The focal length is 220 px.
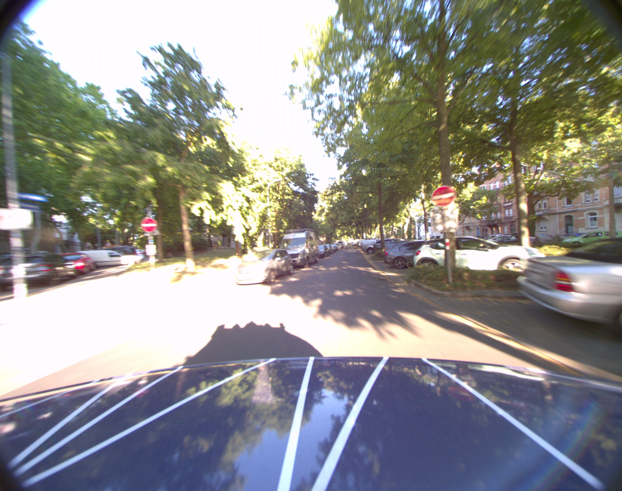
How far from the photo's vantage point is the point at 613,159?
51.2ft

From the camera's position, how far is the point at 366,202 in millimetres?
33590

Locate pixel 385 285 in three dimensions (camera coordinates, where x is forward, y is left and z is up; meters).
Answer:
(8.48, -2.83, -1.46)

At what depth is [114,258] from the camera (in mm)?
19138

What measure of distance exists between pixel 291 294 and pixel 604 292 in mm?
6653

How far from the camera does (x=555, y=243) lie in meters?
19.5

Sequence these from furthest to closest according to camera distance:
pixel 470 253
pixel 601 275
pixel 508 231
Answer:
pixel 508 231 → pixel 470 253 → pixel 601 275

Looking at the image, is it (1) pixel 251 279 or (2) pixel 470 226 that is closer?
(1) pixel 251 279

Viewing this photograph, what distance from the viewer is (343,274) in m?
11.9

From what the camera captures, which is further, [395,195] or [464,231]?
[464,231]

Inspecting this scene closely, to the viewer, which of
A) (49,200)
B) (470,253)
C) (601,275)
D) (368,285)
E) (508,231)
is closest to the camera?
(601,275)

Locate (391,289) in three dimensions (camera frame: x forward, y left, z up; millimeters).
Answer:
(7705, -2816, -1465)

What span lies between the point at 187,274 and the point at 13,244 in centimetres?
5249

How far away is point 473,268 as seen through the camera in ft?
25.5

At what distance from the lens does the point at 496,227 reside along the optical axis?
169 feet

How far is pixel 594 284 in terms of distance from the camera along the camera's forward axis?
9.61ft

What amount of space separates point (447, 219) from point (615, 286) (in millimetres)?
47849

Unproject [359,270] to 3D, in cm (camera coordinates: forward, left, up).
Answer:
(1312, -283, -137)

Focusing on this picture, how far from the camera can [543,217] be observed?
3918cm

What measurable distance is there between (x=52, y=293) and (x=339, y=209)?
27.2 m

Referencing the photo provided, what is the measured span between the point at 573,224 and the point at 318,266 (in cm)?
4447

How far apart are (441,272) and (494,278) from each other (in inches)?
49.9

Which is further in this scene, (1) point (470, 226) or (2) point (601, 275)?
(1) point (470, 226)
